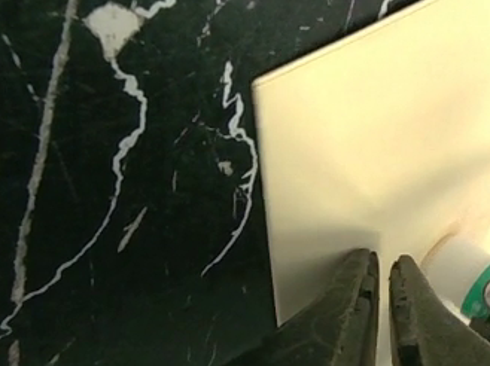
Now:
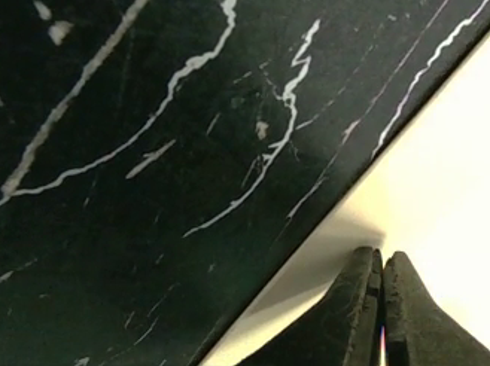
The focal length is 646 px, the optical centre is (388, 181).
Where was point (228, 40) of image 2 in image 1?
[148, 113]
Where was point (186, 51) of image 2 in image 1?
[113, 137]
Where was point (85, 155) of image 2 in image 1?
[70, 248]
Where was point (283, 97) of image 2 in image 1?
[232, 134]
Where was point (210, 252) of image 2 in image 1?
[236, 277]
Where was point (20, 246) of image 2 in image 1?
[54, 333]
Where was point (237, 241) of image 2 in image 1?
[257, 261]
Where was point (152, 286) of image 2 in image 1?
[195, 322]
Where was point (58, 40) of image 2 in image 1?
out of view
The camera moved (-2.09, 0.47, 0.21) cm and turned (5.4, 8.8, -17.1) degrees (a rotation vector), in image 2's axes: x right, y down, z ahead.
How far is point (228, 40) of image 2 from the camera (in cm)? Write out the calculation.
Match in image 1: (148, 113)
Lens distortion: small
With the camera's turn undone = (148, 113) rotated by (-5.4, -8.8, 17.1) degrees = (56, 84)
Disparity in x = 56 - 228 = -172 px
Pixels from centre = 56 - 388 = -332 px
Depth = (focal length × move right - pixels from centre × move ahead) / disparity = (646 × (-2.09) - (-332) × 0.21) / (-172) = (-1350.14 - (-69.72)) / (-172) = -1280.42 / (-172) = 7.4 cm
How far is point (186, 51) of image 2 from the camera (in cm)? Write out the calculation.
Match in image 1: (113, 137)
Lens distortion: small
With the camera's turn undone = (113, 137) rotated by (-5.4, -8.8, 17.1) degrees = (10, 96)
Disparity in x = 10 - 186 = -176 px
Pixels from centre = 10 - 388 = -378 px
Depth = (focal length × move right - pixels from centre × move ahead) / disparity = (646 × (-2.09) - (-378) × 0.21) / (-176) = (-1350.14 - (-79.38)) / (-176) = -1270.76 / (-176) = 7.2 cm
